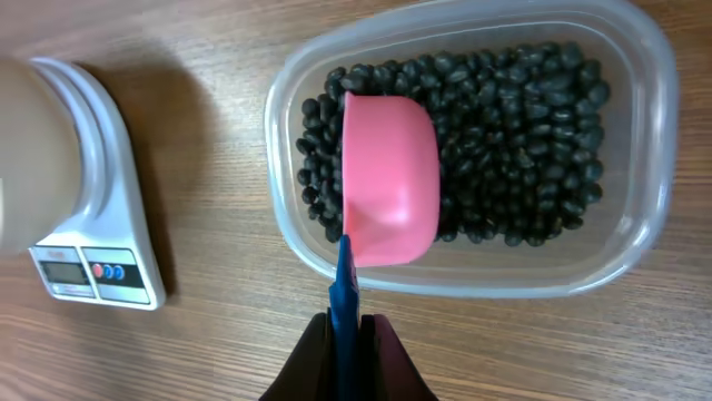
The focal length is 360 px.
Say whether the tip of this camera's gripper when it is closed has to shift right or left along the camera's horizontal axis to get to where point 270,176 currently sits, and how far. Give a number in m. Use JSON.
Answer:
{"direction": "left", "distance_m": 0.040}

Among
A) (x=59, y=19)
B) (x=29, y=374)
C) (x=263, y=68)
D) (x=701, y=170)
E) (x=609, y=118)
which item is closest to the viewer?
(x=609, y=118)

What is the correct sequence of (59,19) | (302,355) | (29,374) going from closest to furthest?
(302,355) → (59,19) → (29,374)

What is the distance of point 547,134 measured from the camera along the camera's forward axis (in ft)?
0.54

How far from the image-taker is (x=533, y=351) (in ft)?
0.74

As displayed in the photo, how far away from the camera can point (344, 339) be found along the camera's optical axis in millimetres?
79

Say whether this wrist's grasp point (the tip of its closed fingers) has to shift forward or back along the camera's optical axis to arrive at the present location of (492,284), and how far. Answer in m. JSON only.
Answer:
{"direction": "forward", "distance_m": 0.058}

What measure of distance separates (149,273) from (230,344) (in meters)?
0.09

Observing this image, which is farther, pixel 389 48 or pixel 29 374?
pixel 29 374

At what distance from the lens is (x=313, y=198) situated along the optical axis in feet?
0.63

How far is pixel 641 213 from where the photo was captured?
12.9cm

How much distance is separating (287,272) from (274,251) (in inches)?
0.76

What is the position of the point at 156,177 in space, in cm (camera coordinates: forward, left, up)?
(30.4, 16.6, 1.9)

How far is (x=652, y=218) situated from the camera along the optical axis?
0.13 m

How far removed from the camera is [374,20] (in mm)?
147

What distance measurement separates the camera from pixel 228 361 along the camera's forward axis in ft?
1.05

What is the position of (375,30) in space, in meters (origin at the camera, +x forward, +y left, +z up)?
(0.148, -0.010, 0.070)

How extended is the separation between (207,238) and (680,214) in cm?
31.2

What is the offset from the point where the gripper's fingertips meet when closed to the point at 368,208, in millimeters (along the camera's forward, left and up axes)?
(38, -6, 32)

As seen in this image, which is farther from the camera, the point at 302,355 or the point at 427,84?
the point at 427,84

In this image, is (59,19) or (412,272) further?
(59,19)

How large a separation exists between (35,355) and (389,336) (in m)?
0.56

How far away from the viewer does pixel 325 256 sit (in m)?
0.18

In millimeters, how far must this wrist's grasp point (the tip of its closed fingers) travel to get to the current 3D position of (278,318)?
212

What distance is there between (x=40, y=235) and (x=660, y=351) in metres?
0.41

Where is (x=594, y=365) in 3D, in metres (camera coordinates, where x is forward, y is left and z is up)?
(0.213, -0.145, -0.099)

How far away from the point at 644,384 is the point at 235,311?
285 millimetres
